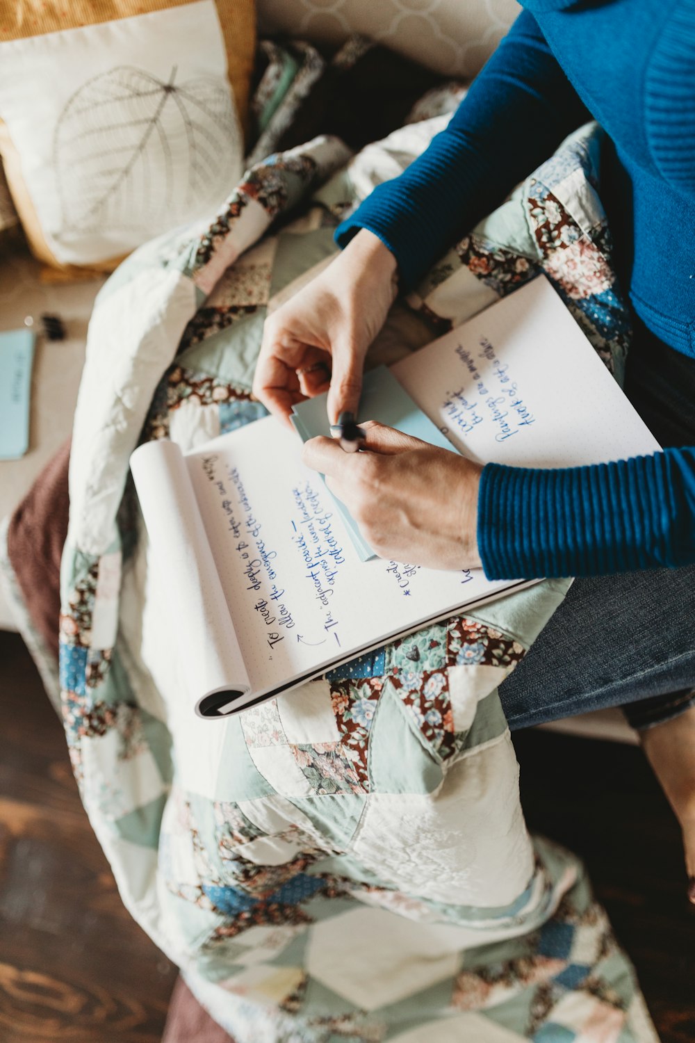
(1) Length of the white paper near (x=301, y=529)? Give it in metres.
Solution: 0.315 meters
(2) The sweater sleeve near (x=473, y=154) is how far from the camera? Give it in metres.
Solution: 0.616 meters
